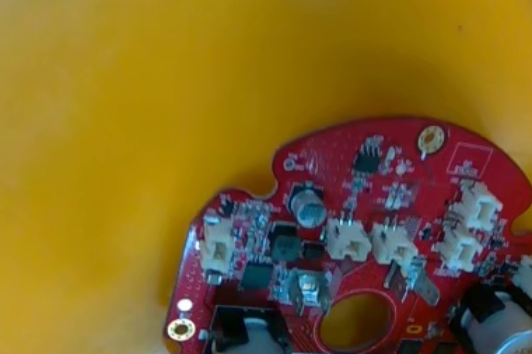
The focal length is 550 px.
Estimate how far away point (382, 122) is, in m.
0.113
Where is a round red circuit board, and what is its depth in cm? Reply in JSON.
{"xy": [363, 273], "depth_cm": 12.7}
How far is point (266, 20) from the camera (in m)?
0.118
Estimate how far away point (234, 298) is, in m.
0.123
